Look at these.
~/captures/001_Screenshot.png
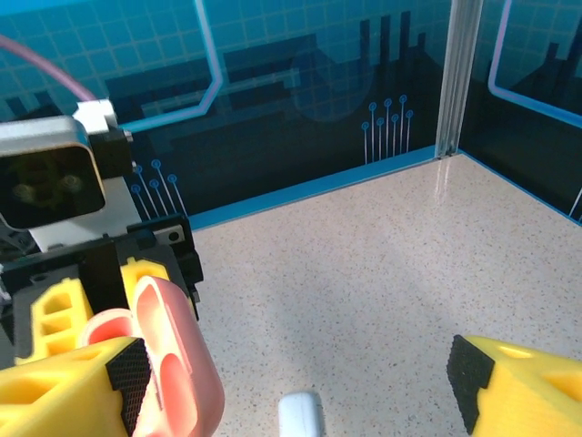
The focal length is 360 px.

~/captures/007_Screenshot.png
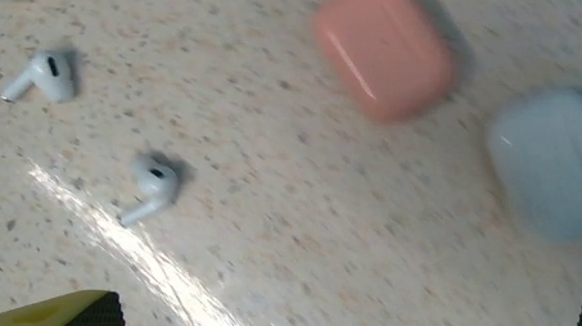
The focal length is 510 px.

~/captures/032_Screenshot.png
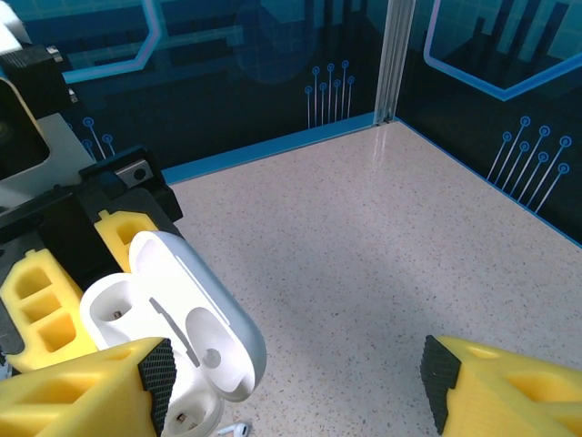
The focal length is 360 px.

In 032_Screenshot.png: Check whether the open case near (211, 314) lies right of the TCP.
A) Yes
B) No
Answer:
B
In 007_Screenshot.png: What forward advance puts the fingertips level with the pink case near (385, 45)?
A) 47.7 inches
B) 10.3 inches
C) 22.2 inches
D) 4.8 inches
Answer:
D
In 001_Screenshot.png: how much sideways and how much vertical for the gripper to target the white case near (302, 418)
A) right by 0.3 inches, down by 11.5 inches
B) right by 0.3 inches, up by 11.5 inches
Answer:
A
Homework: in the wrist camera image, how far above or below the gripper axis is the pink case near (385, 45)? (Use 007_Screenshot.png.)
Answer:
up by 0.6 inches
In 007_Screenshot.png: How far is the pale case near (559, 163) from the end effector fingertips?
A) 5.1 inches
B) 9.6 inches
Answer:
A
